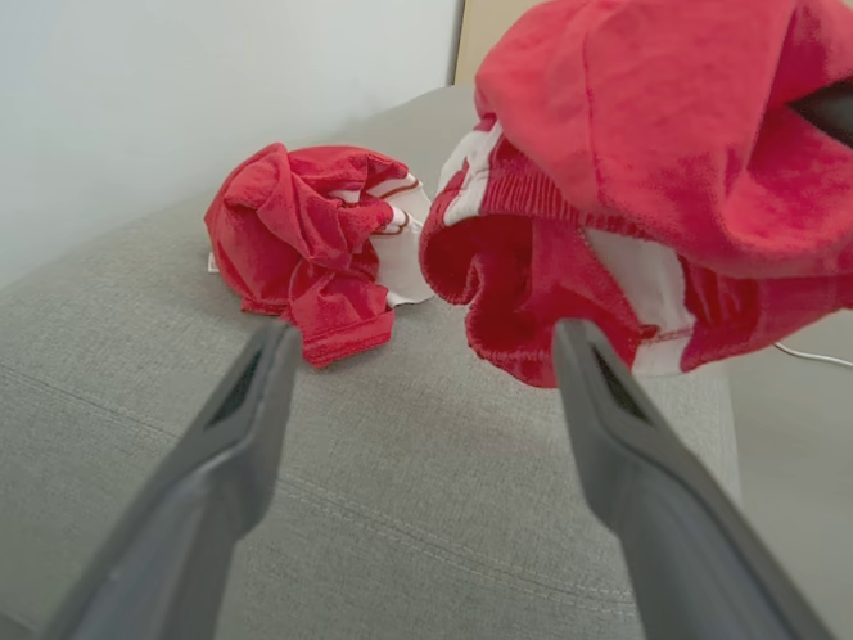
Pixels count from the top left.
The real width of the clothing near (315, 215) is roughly 133 mm.
